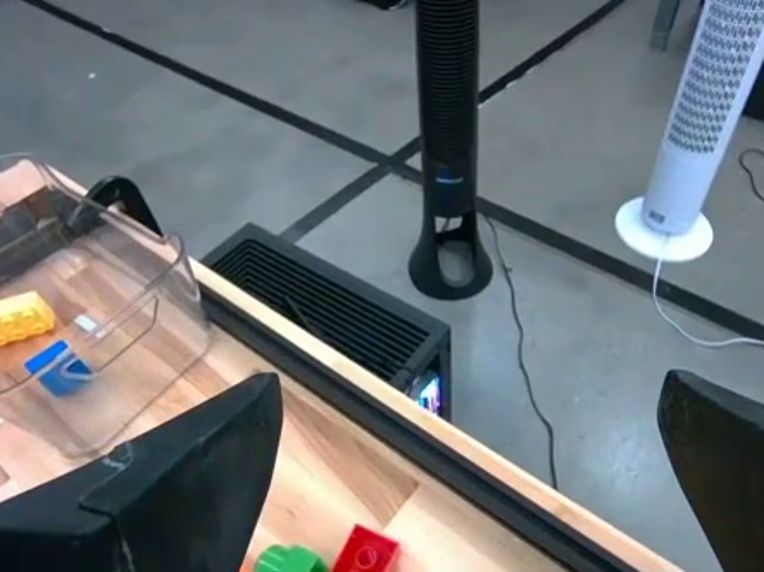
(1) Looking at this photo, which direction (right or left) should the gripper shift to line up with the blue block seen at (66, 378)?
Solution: left
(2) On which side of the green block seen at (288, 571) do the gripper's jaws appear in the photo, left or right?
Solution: right
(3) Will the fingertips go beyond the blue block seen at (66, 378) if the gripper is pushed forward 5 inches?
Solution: no
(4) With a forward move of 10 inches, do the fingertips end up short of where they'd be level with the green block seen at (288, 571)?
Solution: no
